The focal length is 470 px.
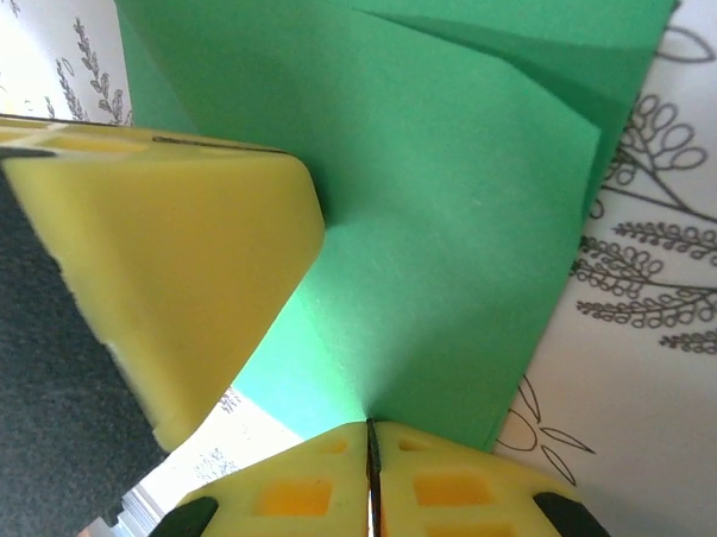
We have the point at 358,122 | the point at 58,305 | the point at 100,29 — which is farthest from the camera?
the point at 100,29

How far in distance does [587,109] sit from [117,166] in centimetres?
4.7

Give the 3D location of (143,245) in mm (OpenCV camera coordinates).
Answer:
(-22, -2, 48)

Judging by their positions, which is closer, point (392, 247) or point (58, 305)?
point (58, 305)

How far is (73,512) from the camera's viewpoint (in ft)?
0.171

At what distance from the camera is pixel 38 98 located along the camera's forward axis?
0.446 feet

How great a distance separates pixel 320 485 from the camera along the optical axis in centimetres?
7.0

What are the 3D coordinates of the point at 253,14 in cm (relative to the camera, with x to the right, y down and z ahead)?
(-1.6, -3.9, 7.0)

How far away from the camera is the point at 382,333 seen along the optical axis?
0.262 feet

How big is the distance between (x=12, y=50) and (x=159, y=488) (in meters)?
0.196

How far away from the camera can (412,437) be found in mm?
81

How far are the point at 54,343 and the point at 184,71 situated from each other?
60 mm

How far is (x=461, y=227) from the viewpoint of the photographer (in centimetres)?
6.2

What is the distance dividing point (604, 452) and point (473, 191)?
0.129ft

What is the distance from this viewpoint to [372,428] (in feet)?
0.278

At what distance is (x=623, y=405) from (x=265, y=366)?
77 mm

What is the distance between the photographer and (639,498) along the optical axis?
0.199 feet

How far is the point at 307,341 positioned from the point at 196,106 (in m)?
0.051

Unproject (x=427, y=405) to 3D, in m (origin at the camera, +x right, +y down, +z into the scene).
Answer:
(0.012, 0.024, 0.080)

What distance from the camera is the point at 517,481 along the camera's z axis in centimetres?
6.5

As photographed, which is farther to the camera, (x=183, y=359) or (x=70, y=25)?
(x=70, y=25)

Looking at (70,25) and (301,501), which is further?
(70,25)

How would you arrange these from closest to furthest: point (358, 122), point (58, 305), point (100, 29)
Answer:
1. point (58, 305)
2. point (358, 122)
3. point (100, 29)
